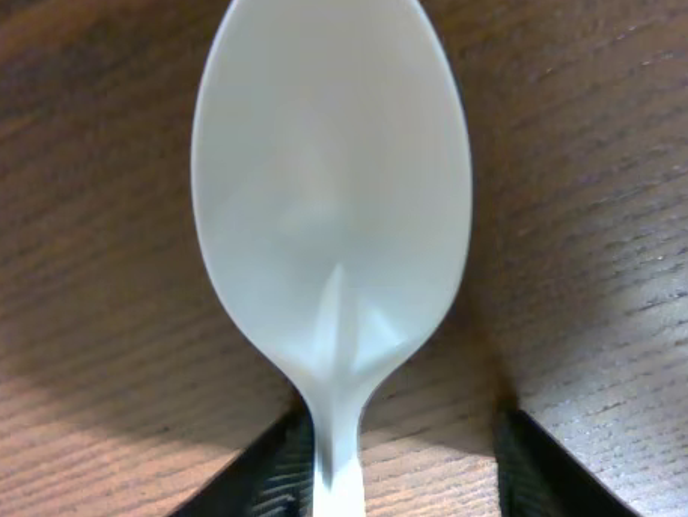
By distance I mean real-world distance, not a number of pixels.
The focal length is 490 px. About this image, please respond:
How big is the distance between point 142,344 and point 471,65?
2.94 inches

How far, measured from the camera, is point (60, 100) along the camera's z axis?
0.078m

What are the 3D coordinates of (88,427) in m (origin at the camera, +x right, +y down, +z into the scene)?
(-0.051, 0.034, 0.104)

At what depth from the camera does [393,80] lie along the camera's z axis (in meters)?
0.067

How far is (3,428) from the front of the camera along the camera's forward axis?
106 millimetres

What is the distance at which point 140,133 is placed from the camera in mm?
79

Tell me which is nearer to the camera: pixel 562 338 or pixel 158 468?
pixel 562 338

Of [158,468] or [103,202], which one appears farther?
[158,468]

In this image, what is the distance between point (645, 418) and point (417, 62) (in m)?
0.079

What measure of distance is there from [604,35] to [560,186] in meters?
0.022

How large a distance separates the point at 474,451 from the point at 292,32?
8.2cm

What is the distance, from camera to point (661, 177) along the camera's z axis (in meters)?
0.071

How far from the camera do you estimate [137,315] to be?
3.62 inches

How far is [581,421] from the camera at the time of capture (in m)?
0.090

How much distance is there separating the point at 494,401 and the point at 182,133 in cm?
7.1

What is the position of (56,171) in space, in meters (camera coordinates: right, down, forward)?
(-0.045, -0.014, 0.083)

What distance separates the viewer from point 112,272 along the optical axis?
3.50 inches

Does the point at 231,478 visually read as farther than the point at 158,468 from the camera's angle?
No

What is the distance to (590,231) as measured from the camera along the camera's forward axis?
7.6 cm

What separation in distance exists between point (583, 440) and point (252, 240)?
74 mm

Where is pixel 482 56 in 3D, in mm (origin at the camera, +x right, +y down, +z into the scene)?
(20, -29, 68)
